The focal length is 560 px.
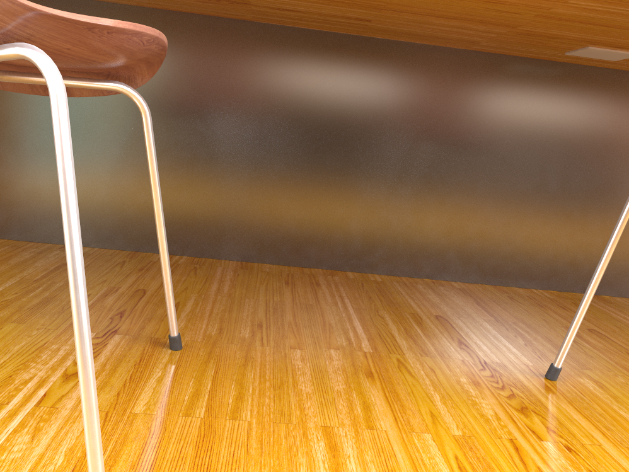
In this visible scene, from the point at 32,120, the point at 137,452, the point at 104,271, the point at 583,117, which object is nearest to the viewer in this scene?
the point at 137,452

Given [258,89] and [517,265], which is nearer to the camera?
[258,89]

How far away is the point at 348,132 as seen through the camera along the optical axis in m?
1.32

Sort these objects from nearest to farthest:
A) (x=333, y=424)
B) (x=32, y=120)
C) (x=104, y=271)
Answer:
(x=333, y=424) → (x=104, y=271) → (x=32, y=120)

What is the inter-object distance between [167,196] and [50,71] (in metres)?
0.92

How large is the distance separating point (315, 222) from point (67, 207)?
3.14 ft

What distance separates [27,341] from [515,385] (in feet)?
2.27

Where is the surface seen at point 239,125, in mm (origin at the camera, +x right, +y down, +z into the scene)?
(-174, -257, 1302)

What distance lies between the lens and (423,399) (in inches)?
28.8

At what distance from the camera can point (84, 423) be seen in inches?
17.1

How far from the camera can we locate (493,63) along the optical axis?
1317 mm

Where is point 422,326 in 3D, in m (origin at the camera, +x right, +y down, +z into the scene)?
(0.20, 0.17, 1.03)

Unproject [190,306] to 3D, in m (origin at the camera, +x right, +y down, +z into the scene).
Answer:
(-0.22, 0.13, 0.99)

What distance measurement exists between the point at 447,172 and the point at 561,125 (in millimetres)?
298

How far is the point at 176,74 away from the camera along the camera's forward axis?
4.16 ft

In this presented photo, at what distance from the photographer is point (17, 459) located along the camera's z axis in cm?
51

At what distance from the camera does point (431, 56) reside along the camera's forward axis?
1304 mm

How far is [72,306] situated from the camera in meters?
0.43

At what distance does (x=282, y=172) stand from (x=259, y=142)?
0.09 meters

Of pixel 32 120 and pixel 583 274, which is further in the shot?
pixel 583 274

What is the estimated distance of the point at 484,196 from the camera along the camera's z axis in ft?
4.51

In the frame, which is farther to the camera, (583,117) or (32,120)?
(583,117)

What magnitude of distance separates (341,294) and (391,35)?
58cm
